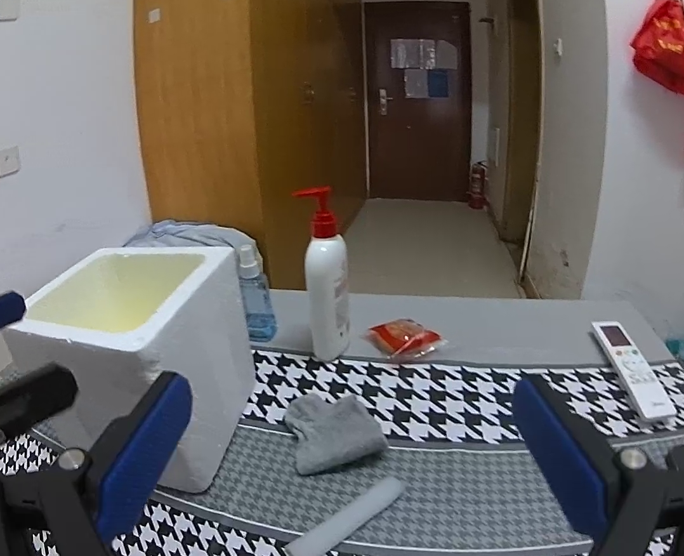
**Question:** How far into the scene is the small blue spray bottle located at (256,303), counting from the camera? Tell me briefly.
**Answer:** Close to 48.5 centimetres.

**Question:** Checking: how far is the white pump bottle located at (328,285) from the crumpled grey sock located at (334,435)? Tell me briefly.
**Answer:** roughly 16.0 centimetres

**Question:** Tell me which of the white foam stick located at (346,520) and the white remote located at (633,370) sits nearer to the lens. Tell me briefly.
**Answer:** The white foam stick, by the look of it.

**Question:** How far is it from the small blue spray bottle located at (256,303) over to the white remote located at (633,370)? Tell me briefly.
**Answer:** Somewhere around 47.3 centimetres.

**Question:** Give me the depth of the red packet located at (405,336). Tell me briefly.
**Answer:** I'd say 45.4 centimetres.

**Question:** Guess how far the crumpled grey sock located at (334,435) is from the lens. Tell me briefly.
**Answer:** Depth: 32.9 centimetres.

